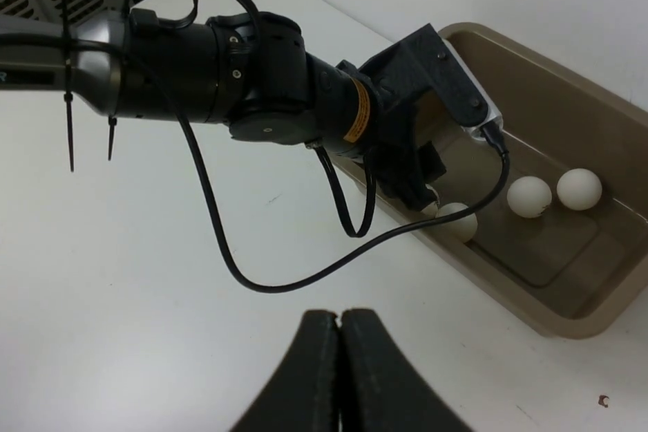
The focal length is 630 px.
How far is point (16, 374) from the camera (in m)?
0.595
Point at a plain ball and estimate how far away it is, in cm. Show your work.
Location: (528, 191)
Edge pixels: (513, 212), (544, 181)
Size in pixels = sqrt((544 - 513)^2 + (212 - 181)^2) = 44 px
True size ≈ 4.0 cm
Distance from the camera = focal length * true size / size in pixels = 630 * 4.0 / 44 = 57.3 cm
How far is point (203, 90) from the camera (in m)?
0.343
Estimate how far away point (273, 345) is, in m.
0.578
